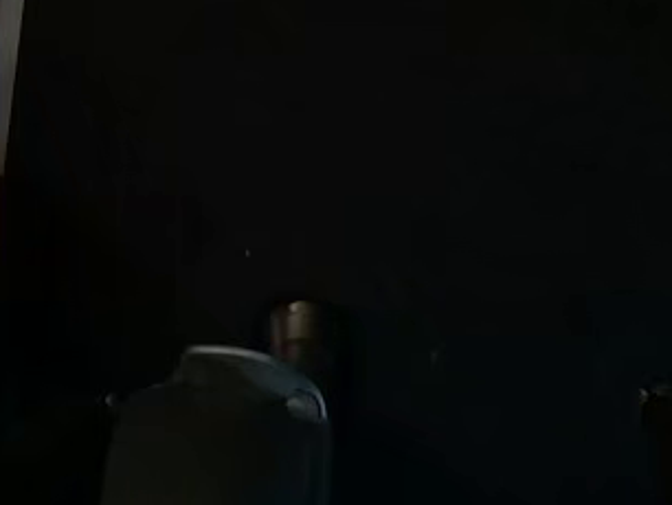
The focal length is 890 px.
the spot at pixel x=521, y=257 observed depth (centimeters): 62.1
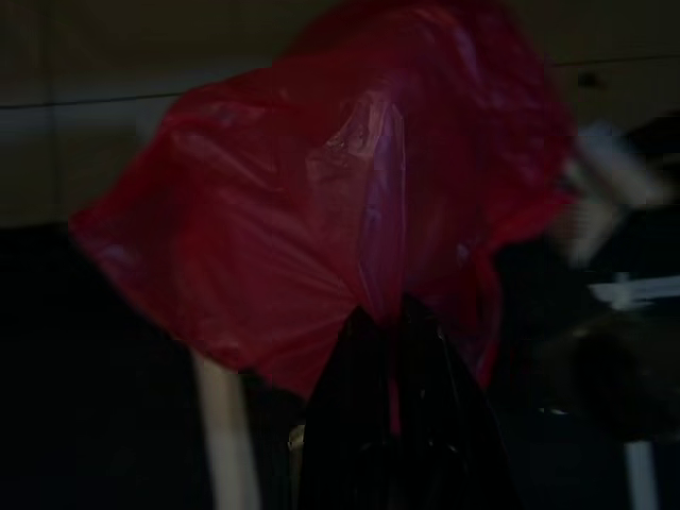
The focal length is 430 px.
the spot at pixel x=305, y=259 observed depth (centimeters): 12.0
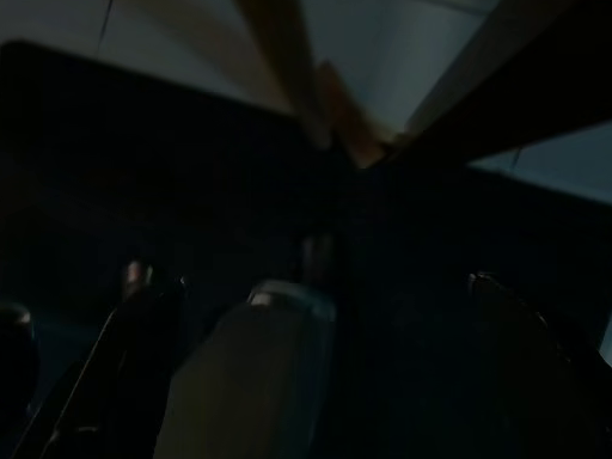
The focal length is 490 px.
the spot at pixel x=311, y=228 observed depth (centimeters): 65.5
